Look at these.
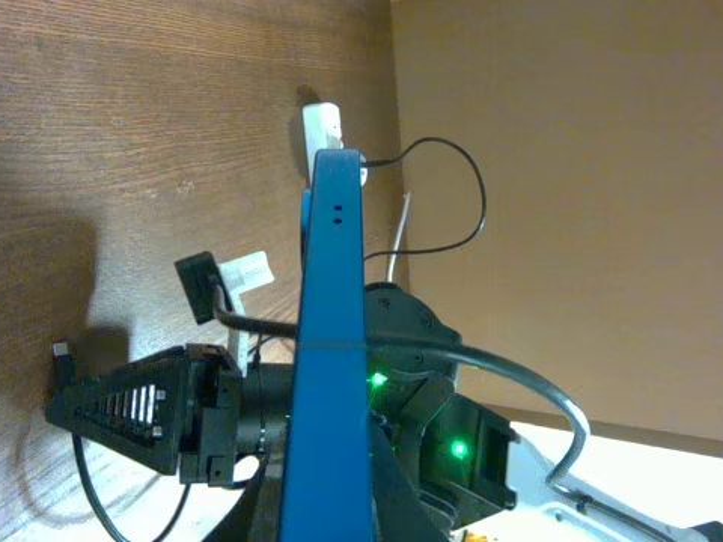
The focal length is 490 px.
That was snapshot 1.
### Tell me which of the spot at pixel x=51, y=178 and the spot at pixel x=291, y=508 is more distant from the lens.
the spot at pixel x=51, y=178

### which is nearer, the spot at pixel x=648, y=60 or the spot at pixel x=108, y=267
the spot at pixel x=108, y=267

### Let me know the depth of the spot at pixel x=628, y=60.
about 78.0 cm

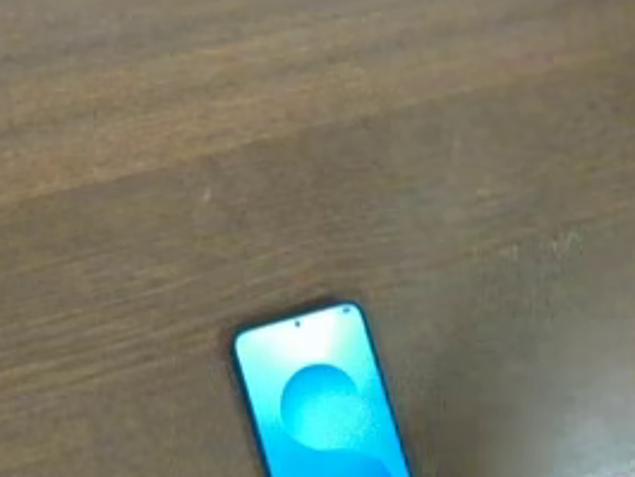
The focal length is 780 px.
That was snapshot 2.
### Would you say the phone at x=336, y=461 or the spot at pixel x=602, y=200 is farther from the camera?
the spot at pixel x=602, y=200

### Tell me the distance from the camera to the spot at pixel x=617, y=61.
about 53.0 cm

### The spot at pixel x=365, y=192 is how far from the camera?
about 45.6 cm

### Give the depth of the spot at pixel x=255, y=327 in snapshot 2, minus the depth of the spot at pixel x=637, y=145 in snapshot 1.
-38.4 cm

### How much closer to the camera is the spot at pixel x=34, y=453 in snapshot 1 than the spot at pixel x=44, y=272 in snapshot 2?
11.8 cm

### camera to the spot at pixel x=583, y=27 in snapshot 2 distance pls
about 52.8 cm

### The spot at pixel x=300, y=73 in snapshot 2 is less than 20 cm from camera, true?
no

